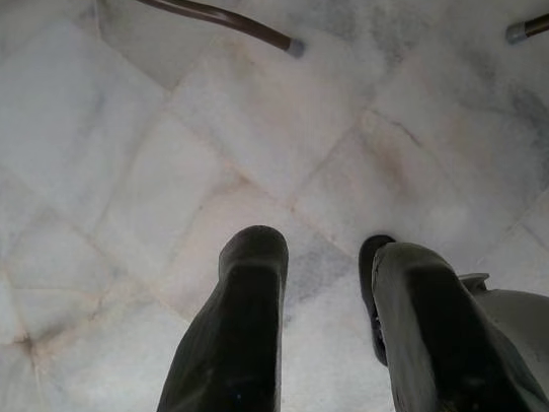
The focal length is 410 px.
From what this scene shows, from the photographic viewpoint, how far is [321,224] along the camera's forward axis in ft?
2.117

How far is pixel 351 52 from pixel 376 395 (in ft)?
1.749

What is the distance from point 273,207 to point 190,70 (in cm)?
26.7

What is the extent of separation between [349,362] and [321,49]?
493 millimetres

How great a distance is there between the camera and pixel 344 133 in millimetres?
641

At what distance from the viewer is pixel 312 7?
2.146 ft

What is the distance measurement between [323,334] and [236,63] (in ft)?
1.494

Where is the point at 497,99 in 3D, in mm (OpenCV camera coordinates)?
(335, -159, 601)

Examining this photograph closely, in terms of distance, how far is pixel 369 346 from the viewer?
0.627m

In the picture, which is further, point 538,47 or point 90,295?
point 90,295

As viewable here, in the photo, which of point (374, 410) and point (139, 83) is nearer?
point (374, 410)

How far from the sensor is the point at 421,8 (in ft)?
2.045

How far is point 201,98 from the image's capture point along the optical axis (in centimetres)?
68.5

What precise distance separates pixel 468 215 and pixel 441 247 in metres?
0.063

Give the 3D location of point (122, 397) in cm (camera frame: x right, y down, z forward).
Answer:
(-25.7, 32.3, 70.3)

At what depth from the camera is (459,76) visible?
24.06 inches

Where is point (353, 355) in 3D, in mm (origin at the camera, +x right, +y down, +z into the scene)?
(122, 231, 631)

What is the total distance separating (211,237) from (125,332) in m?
0.221

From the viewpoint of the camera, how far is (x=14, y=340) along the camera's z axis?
2.444 ft

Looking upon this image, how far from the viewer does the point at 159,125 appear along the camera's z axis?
0.699 meters
